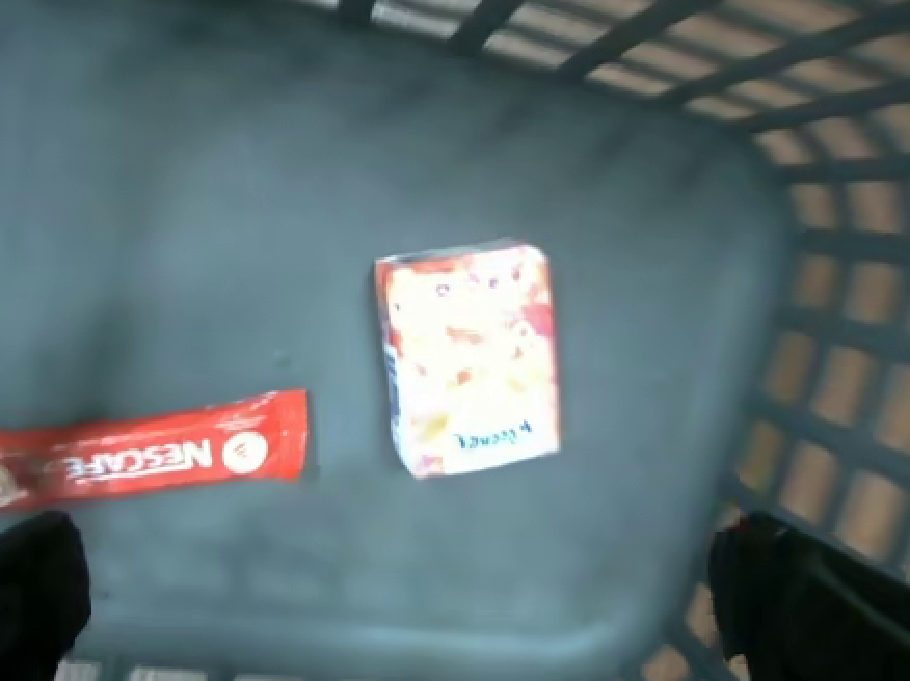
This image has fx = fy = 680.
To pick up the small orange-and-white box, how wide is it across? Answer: 58mm
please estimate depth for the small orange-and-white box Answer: 227mm
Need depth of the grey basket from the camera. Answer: 202mm
